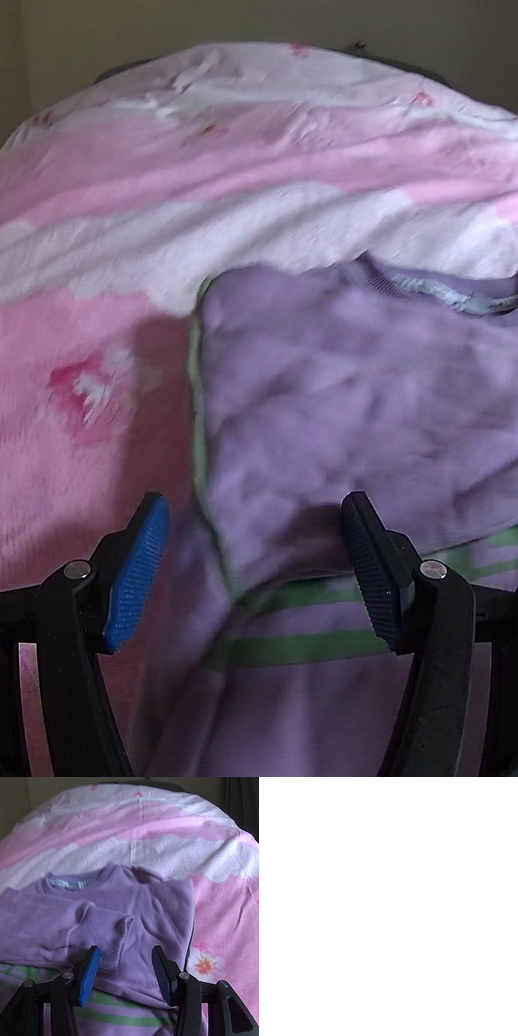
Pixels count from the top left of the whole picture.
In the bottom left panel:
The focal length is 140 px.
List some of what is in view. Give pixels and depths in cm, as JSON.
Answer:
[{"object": "whole bed", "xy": [237, 896], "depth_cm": 18.7}]

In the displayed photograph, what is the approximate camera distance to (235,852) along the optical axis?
23.6 centimetres

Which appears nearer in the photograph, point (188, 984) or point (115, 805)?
point (188, 984)

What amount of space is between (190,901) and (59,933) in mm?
162

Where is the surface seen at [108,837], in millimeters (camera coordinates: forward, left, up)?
(280, 46, 152)

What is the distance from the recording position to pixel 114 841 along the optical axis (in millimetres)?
277

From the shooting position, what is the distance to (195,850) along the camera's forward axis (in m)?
0.246

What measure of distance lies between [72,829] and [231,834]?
49.4 centimetres

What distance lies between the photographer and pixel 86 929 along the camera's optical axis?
0.139m

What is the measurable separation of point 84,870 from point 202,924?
231mm

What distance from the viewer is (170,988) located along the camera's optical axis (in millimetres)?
67

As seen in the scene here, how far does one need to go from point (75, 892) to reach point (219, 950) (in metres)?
0.230

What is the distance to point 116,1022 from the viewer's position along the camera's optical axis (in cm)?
9.9

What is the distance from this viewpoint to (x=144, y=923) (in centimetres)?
17.1

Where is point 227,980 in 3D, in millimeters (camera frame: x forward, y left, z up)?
(119, -119, -87)

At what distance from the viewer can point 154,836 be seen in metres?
0.282

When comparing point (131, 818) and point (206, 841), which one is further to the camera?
point (131, 818)

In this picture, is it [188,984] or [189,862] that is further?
[189,862]
